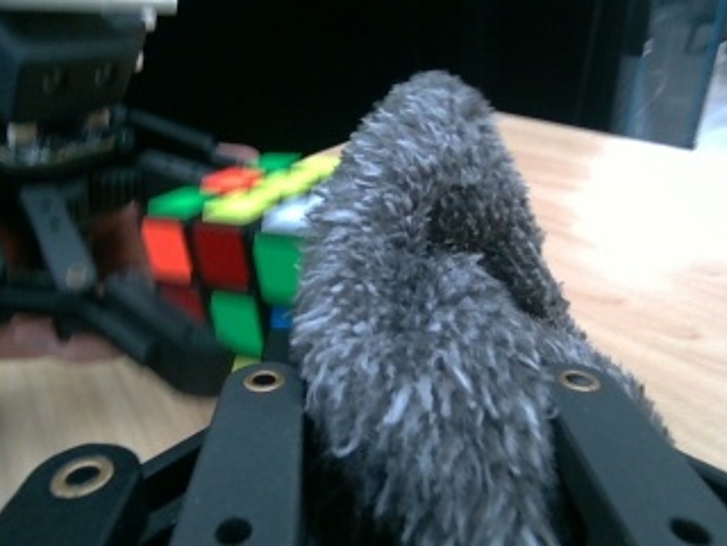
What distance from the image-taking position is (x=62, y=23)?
0.147 metres

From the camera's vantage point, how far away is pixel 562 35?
1262 mm

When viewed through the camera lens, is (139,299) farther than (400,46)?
No

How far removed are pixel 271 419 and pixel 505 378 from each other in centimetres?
3.3

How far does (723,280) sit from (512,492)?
314 millimetres

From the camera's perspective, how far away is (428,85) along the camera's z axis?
0.100 meters

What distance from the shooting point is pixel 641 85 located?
1529 mm

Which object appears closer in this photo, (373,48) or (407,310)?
(407,310)

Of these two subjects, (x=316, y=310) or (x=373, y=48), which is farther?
(x=373, y=48)

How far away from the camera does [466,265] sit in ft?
0.295

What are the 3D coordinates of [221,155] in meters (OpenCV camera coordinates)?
(-0.058, -0.048, 0.200)

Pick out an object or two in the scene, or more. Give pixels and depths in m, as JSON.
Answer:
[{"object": "fluffy grey cloth", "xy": [439, 342], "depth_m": 0.074}, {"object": "scrambled puzzle cube", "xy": [226, 249], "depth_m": 0.113}]

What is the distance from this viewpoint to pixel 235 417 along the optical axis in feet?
0.222

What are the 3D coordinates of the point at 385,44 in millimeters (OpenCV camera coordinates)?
(57, -613, 1323)

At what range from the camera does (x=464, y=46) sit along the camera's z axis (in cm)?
145.8

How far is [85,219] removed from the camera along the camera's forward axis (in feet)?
0.552

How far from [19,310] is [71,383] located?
0.191 meters

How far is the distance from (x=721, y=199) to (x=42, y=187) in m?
0.441
